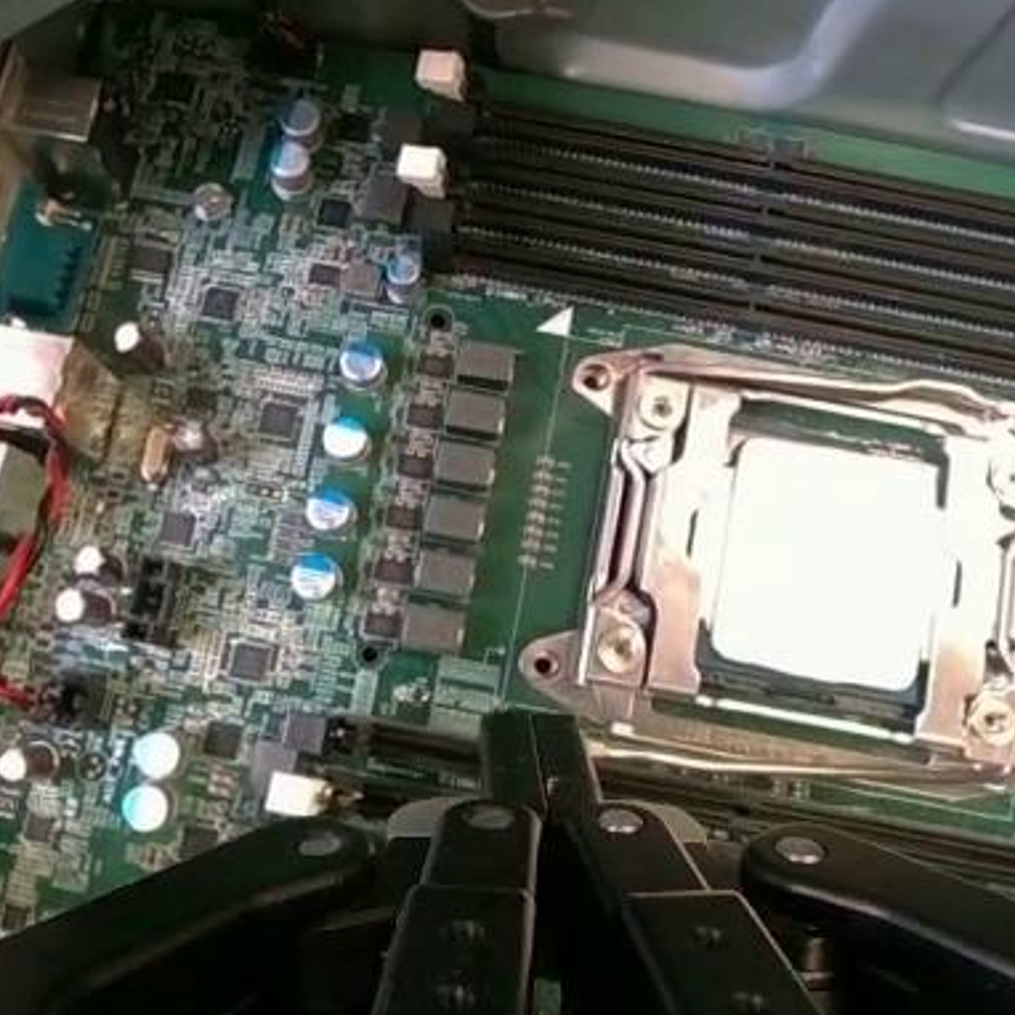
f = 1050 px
In a mirror-image copy of this photo, is the metal-framed socket to the left or right of the cpu?
Answer:
right
Using pixel coordinates with the origin at the top-left corner, does the metal-framed socket have a smaller x value than the cpu?
Answer:
yes
